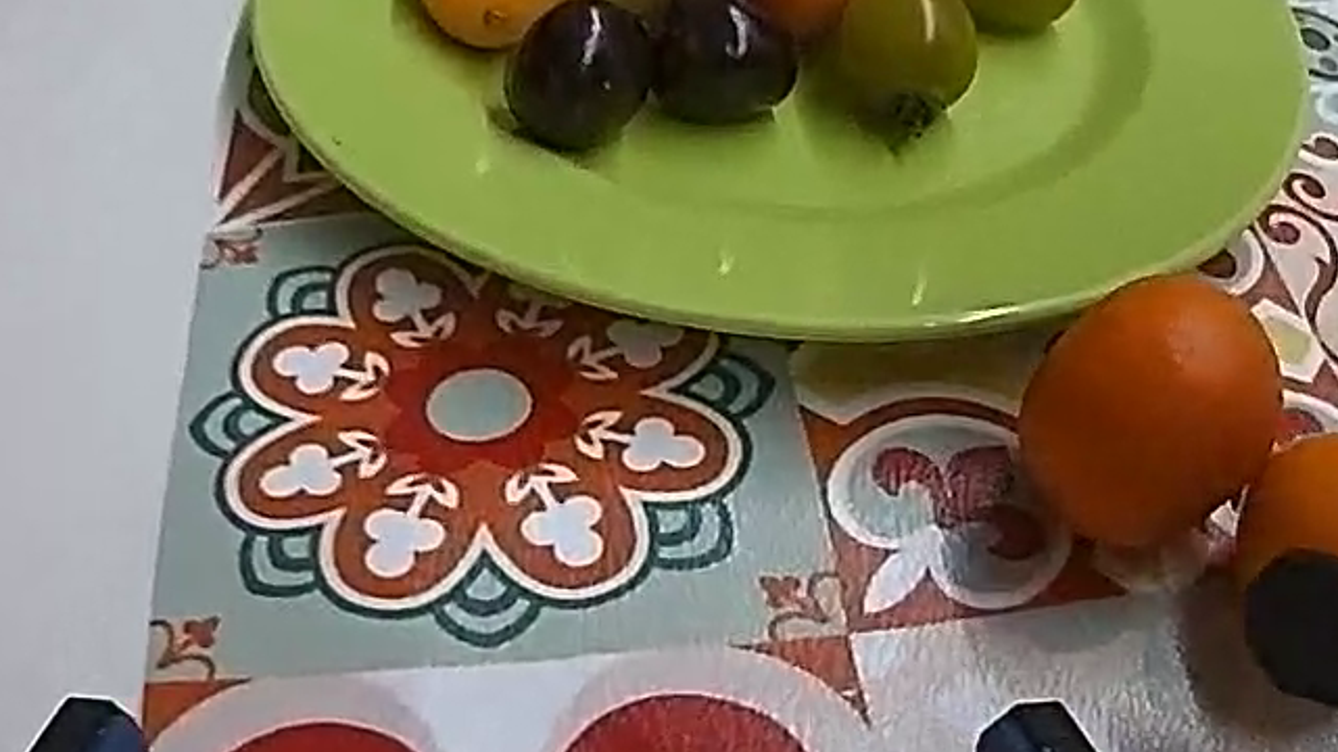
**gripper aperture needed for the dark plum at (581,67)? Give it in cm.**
2.3 cm

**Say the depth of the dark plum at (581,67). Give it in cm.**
21.4 cm

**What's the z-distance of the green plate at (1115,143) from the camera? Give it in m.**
0.219 m

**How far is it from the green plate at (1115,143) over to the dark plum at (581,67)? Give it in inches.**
3.9 in

